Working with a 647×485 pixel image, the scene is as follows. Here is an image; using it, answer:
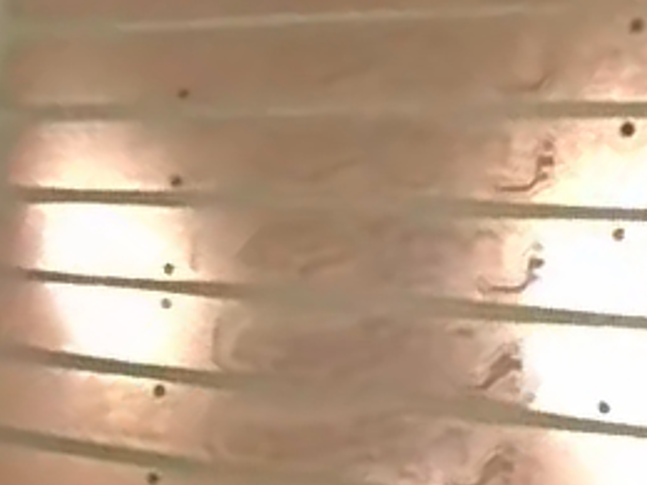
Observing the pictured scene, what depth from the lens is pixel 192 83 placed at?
0.30 meters

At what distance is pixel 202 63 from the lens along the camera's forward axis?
0.30 m

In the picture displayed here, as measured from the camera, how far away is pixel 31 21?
323mm

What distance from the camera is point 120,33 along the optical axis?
306 mm

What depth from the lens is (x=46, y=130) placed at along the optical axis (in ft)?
1.04

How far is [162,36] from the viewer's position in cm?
30.0

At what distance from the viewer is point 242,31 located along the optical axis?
293mm

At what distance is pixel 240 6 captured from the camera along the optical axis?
0.29 m

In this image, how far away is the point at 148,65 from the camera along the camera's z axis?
0.30 metres
